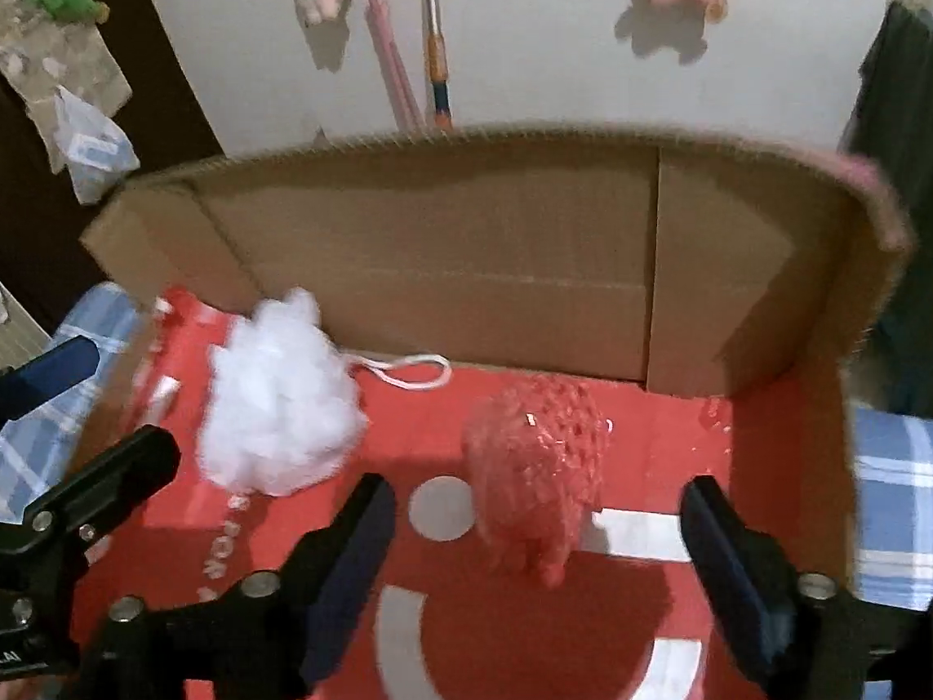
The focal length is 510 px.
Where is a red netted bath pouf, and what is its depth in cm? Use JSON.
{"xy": [535, 479], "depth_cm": 18.1}
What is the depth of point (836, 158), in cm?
12.6
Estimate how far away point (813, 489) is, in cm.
15.2
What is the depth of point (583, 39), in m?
0.913
